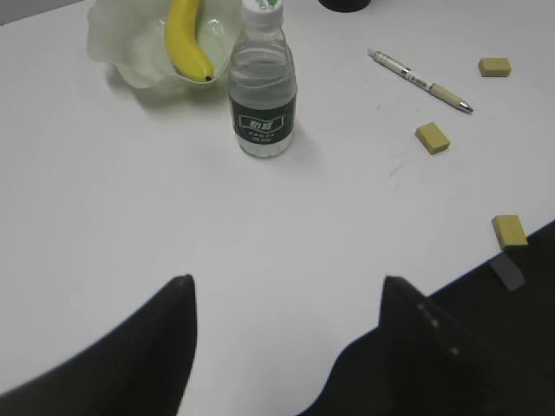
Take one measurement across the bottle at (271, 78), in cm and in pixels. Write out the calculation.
Actual size: about 5.8 cm
Opposite edges: (230, 78), (295, 78)
Size in the image = 295 - 230 = 65 px
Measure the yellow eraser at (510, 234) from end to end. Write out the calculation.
Actual size: about 3.2 cm
Opposite edges: (504, 215), (515, 247)
Size in the image = sqrt((515 - 504)^2 + (247 - 215)^2) = 34 px
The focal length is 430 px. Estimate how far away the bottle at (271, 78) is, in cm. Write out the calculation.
Distance = focal length * actual size / size in the image = 430 * 5.8 / 65 = 38.4 cm
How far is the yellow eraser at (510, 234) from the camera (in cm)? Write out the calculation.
Distance = focal length * actual size / size in the image = 430 * 3.2 / 34 = 40.5 cm
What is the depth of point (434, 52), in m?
0.540
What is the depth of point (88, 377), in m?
0.071
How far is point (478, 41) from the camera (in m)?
0.550
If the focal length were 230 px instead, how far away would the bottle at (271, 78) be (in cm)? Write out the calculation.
Distance = focal length * actual size / size in the image = 230 * 5.8 / 65 = 20.5 cm
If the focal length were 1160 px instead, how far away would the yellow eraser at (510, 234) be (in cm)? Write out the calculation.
Distance = focal length * actual size / size in the image = 1160 * 3.2 / 34 = 109.2 cm
